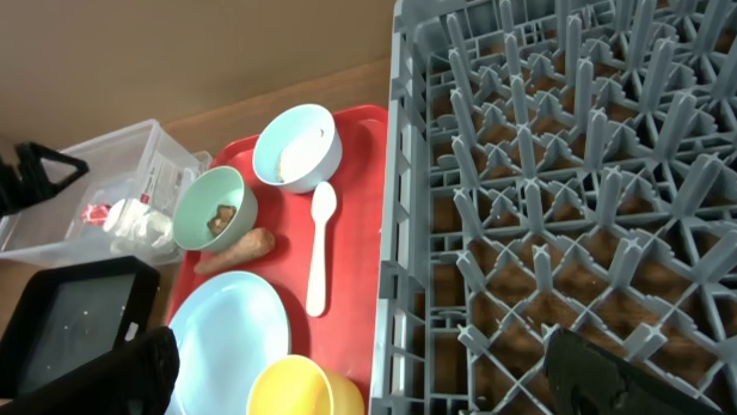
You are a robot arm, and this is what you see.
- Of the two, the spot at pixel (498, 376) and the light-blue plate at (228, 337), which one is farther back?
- the light-blue plate at (228, 337)
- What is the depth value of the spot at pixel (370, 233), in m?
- approx. 0.427 m
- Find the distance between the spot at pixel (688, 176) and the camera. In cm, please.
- approx. 26.7 cm
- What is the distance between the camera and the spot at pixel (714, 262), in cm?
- approx. 26.0 cm
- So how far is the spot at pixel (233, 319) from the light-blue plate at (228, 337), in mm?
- approx. 20 mm
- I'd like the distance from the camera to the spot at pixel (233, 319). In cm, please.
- approx. 44.6 cm
